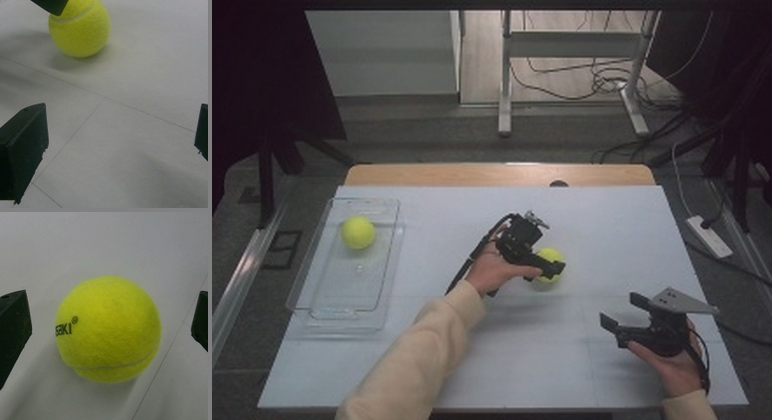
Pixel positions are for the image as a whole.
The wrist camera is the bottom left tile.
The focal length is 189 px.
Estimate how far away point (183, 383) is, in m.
0.154
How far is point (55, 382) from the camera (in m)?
0.135
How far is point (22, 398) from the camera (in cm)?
12.7
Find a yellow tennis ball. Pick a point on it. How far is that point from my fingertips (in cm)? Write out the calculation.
Where the fingertips would meet: at (107, 307), depth ≈ 10.8 cm
Yellow tennis ball: at (109, 329), depth ≈ 9.0 cm
Forward = object depth − fingertip depth = 9.0 − 10.8 = -1.8 cm
Right of the fingertips ≈ 0.0 cm
Down from the fingertips ≈ 1.1 cm
Total distance = √(forward² + right² + down²) = √((-1.8)² + 0.0² + 1.1²) = 2.1 cm
